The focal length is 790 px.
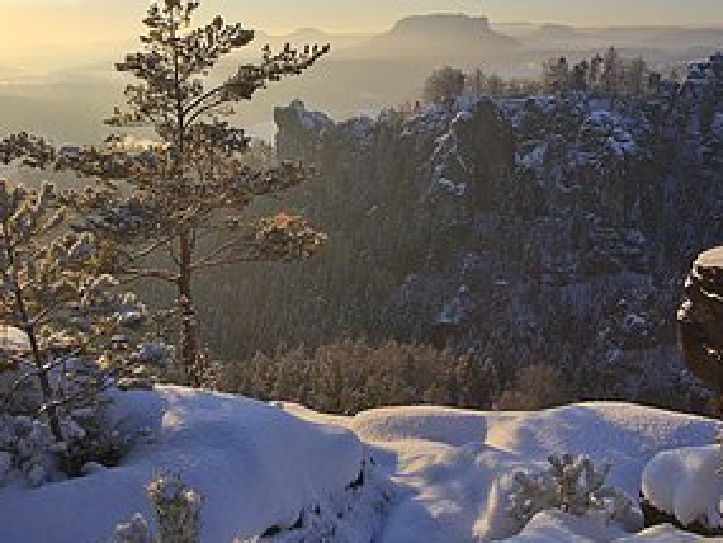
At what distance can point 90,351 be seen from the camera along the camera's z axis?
11307 mm

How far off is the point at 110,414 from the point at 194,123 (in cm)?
989

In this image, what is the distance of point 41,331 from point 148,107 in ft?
31.1

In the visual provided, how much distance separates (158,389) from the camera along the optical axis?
561 inches

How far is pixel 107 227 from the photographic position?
1851 centimetres

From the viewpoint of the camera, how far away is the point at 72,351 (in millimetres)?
11272

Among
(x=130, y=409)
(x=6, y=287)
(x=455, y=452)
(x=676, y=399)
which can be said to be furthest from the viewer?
(x=676, y=399)

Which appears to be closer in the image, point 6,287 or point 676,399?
point 6,287

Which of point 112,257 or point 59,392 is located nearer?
point 59,392

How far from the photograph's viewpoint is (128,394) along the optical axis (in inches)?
521

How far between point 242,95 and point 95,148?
12.0 ft

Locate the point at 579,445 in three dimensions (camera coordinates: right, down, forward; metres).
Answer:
(5.39, 4.30, 18.81)

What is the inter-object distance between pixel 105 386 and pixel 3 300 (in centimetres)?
170

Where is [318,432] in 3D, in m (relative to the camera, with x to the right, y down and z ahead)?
(-0.76, 2.98, 14.57)

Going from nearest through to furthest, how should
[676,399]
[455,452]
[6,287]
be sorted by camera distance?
1. [6,287]
2. [455,452]
3. [676,399]

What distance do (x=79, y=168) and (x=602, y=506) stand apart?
13983 millimetres

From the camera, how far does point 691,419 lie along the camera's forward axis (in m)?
20.0

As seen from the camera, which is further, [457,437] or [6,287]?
[457,437]

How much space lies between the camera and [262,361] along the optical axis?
62.3 meters

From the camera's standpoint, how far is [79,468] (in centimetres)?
1128

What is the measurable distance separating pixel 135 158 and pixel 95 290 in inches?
360

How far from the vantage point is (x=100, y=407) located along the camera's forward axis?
11.6m

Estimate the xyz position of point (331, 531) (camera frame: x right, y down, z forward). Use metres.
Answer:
(-0.49, 4.33, 13.05)
